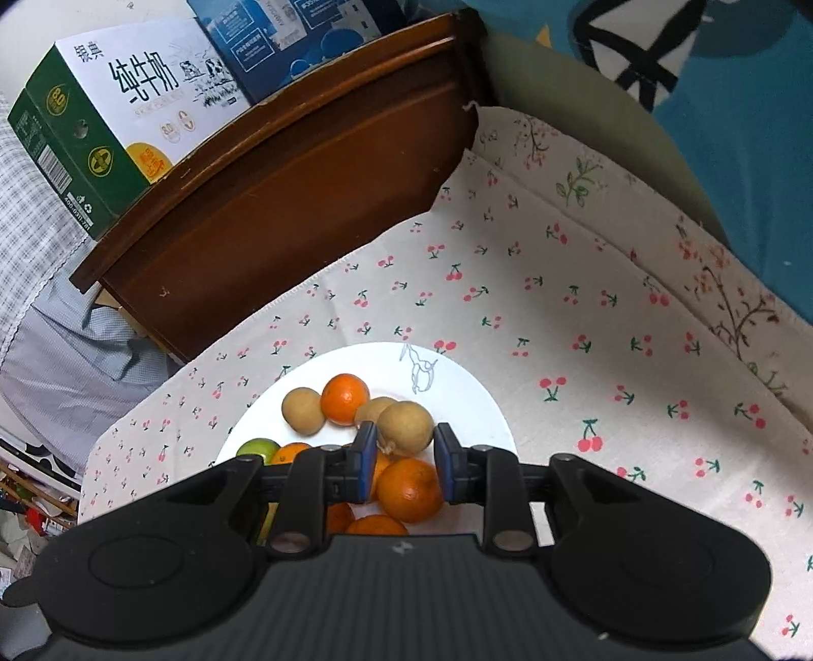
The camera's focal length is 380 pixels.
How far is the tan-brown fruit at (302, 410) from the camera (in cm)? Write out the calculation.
Actual size ≈ 3.0 cm
Endpoints: (297, 388), (308, 436)
Size in pixels = sqrt((308 - 297)^2 + (436 - 388)^2) = 49 px
Distance from the camera = focal length * actual size / size in pixels = 380 * 3.0 / 49 = 23.3 cm
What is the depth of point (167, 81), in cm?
29.3
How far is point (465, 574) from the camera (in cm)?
4.9
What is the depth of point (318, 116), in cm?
26.8
